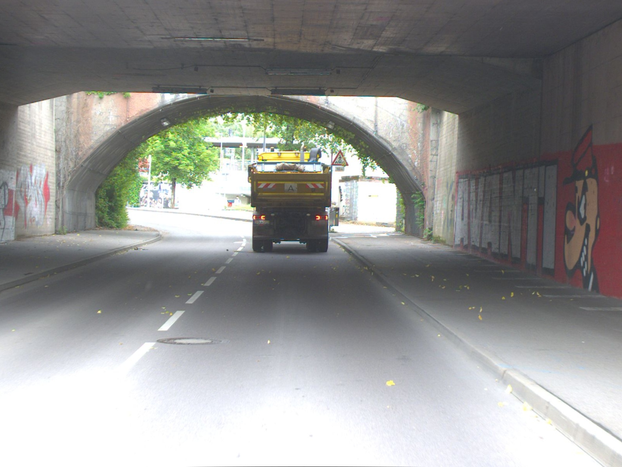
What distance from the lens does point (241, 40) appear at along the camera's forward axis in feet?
85.9

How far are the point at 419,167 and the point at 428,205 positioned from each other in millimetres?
1558

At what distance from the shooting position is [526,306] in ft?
67.4

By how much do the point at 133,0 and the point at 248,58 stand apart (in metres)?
9.02

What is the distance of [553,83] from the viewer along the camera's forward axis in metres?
28.9

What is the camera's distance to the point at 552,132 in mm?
28786

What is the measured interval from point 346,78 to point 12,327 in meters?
19.4

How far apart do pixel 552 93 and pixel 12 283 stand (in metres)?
12.5

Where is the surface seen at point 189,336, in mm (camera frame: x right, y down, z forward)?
(-1473, 1238, 16153)

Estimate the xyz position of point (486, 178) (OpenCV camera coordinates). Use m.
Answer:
(5.08, -1.58, 38.65)

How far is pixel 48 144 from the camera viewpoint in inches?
1831

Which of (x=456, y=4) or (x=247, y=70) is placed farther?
(x=247, y=70)

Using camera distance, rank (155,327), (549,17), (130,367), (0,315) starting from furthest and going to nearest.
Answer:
(549,17) > (0,315) > (155,327) > (130,367)

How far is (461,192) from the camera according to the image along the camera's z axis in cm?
4623

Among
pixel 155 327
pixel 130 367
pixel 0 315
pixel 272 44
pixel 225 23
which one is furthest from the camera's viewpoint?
pixel 272 44

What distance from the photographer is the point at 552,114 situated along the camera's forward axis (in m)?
28.9

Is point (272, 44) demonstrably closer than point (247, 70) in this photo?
Yes

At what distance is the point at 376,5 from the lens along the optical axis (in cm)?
2068

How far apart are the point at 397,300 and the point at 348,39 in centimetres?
539

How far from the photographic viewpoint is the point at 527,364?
41.9 ft

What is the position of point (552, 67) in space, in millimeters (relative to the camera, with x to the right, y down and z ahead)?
(5220, -3567, 28801)

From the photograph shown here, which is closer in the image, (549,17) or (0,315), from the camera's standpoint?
(0,315)

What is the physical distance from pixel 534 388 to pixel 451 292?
1247 centimetres
